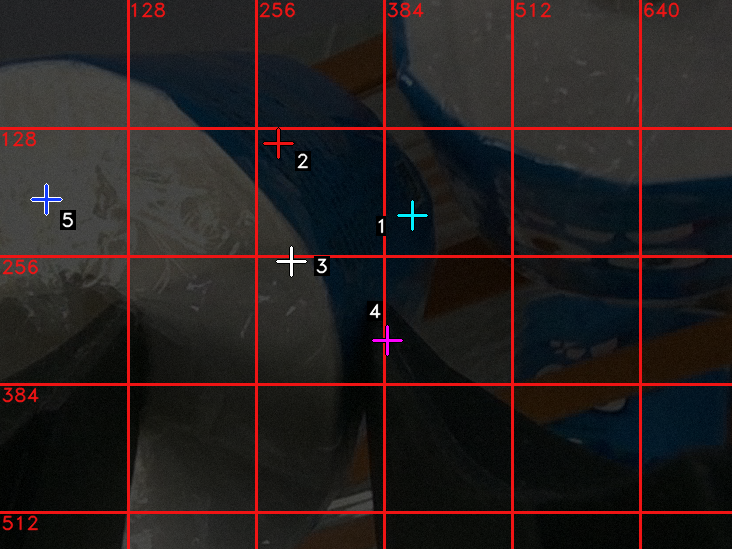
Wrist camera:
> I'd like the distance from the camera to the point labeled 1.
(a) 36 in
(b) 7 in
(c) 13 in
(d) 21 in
b
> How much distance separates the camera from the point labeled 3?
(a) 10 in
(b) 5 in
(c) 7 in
b
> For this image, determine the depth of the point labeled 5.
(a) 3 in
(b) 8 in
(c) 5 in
c
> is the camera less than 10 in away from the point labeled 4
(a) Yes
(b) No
a
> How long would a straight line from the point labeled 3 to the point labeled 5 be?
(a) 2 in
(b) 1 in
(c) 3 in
a
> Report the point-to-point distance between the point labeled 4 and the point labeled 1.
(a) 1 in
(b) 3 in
b
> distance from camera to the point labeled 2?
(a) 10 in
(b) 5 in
b
